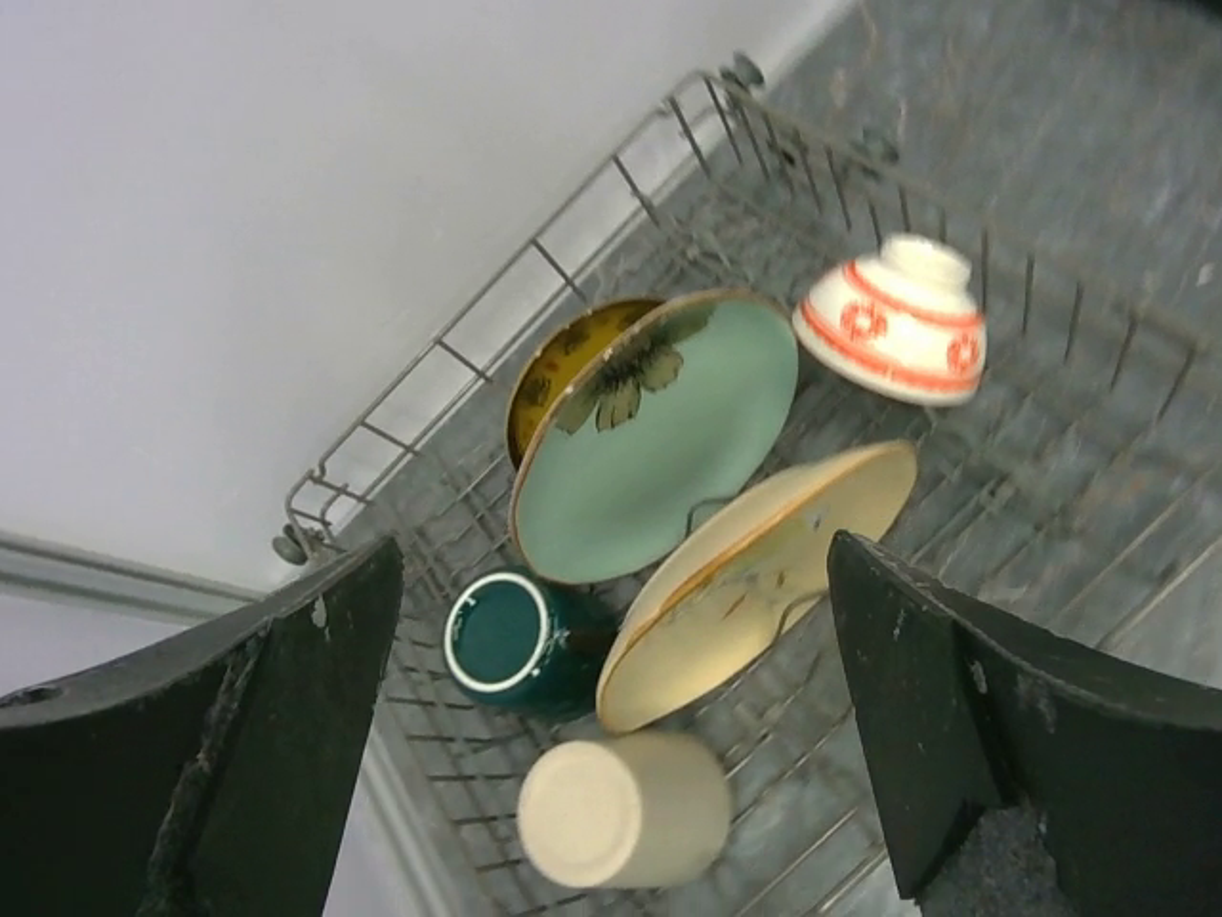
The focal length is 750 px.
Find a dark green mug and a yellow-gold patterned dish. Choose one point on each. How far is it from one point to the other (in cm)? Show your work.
Dark green mug: at (506, 640), depth ~ 42.8 cm
Yellow-gold patterned dish: at (554, 363), depth ~ 45.6 cm
Offset across the image ~ 16.4 cm
Depth offset = 45.6 - 42.8 = 2.8 cm
Total distance = sqrt(offset across the image**2 + depth offset**2) = sqrt(16.4**2 + 2.8**2) = 16.6 cm
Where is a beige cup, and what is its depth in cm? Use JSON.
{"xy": [621, 812], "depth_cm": 32.6}
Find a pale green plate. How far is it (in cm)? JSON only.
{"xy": [659, 449], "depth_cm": 43.9}
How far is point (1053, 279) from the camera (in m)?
0.465
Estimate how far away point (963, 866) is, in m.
0.092
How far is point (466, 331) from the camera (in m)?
0.630
